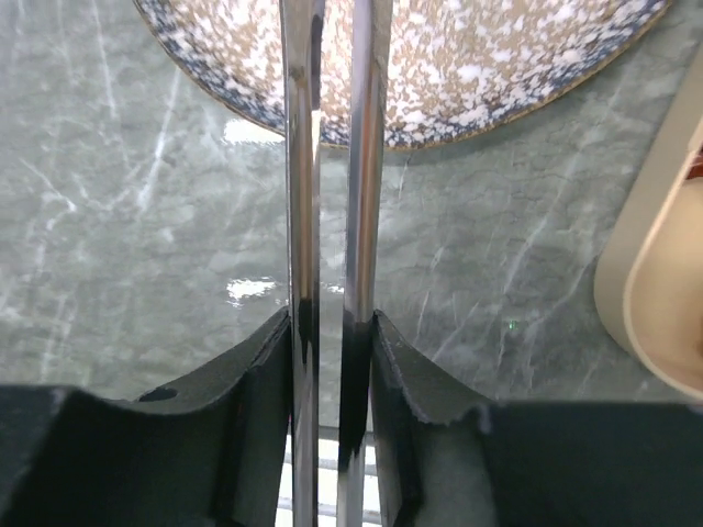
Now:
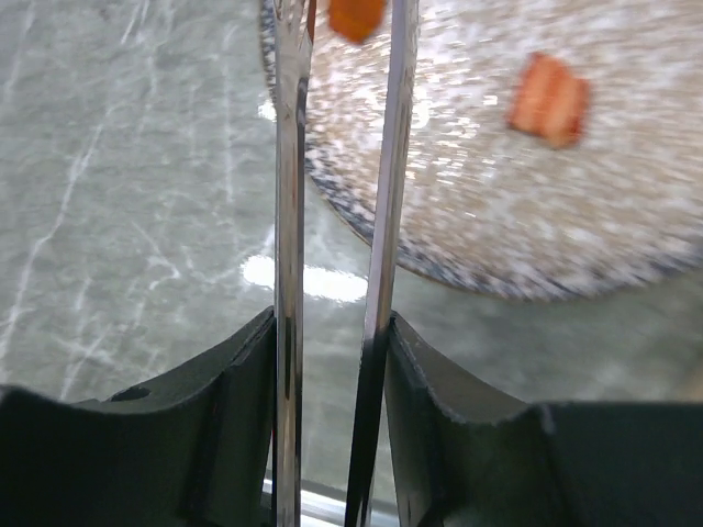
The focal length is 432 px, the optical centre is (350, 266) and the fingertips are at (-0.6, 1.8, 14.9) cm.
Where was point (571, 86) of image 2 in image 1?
out of view
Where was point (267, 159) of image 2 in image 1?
[144, 64]
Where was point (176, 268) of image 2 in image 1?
[71, 201]
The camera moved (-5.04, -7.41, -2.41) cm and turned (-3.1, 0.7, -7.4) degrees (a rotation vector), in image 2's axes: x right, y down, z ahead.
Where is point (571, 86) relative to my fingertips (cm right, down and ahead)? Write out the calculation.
Same point in image 1: out of view, so can't triangulate
Estimated depth ≈ 19.3 cm
Right of the camera ≈ 10.0 cm
Down from the camera ≈ -8.2 cm
Offset = (right, down, depth) − fingertips = (10.0, -8.2, 19.3) − (-0.6, 1.8, 14.9) = (10.6, -10.0, 4.4) cm
Is that point where the fingertips would close? no
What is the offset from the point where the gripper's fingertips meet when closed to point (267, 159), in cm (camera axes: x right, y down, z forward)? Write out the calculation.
Same point in image 1: (144, 64)
Lens distortion: small
Without the rotation = (144, 64) rotated by (3.1, -0.7, 7.4) degrees = (162, 7)
Parallax in y = 7 − 159 = -152 px
Pixels from centre = 7 − 266 = -259 px
Depth = (focal length × move down − pixels from centre × move ahead) / parallax = (432 × (-7.41) − (-259) × (-2.41)) / (-152) = (-3201.12 − 624.19) / (-152) = -3825.31 / (-152) = 25.2 cm
Right of the camera = (x − centre x) × depth / focal length = (267 − 350) × 25.2 / 432 = -4.8 cm
Down from the camera = (y − centre y) × depth / focal length = (159 − 266) × 25.2 / 432 = -6.2 cm
Offset = (right, down, depth) − fingertips = (-4.8, -6.2, 25.2) − (-0.6, 1.8, 14.9) = (-4.2, -8.0, 10.3) cm
Is that point where the fingertips would close? no
